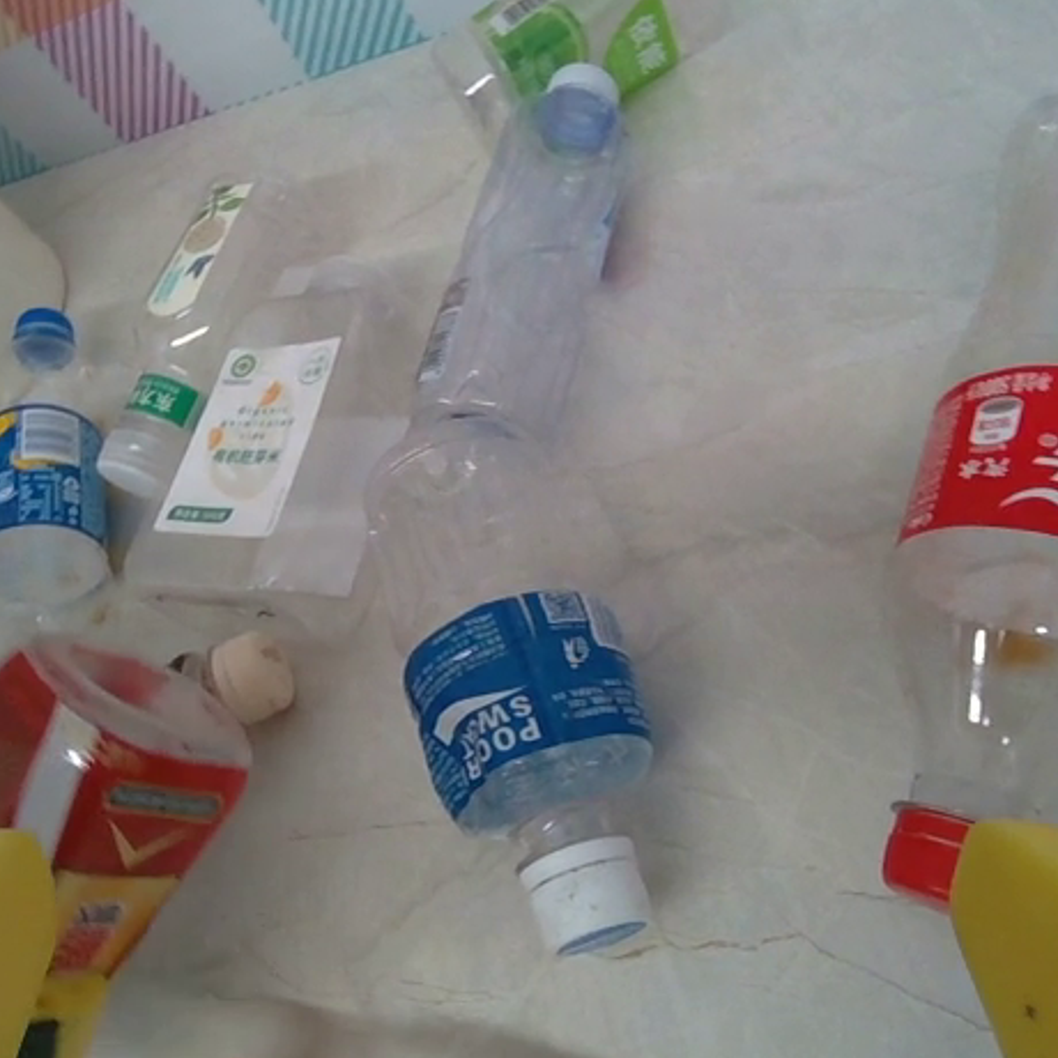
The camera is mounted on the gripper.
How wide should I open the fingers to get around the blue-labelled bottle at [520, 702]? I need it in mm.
64 mm.
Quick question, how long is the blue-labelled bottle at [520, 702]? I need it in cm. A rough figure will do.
17 cm.
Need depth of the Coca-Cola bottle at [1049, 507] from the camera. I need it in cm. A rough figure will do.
20 cm.
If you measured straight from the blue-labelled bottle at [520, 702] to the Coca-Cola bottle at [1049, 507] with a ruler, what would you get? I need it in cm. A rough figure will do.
13 cm.
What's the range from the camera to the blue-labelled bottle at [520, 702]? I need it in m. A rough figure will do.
0.24 m.
